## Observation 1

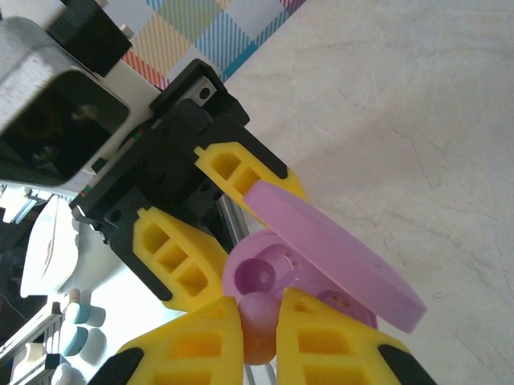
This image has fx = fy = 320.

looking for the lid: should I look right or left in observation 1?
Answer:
right
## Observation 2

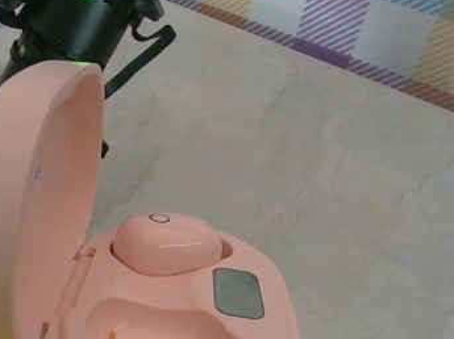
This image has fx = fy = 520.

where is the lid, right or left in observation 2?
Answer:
left
